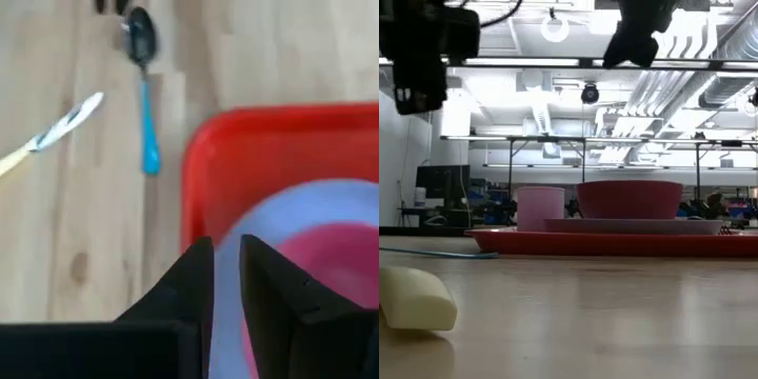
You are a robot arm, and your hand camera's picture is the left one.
> From where the camera is, is the surface at (100,259) the more distant one compared to the surface at (163,31)?
no
> By how much does the camera's distance to the surface at (16,78) exceed its distance to the plate at (322,200)? (Unit: cm)
11.2
> What's the camera's distance to the surface at (205,299)? (Unit: cm)
6.7
> depth from camera for the surface at (315,171)
(Unit: cm)
34.5
> i need the depth for the surface at (341,110)
(Unit: cm)
34.2
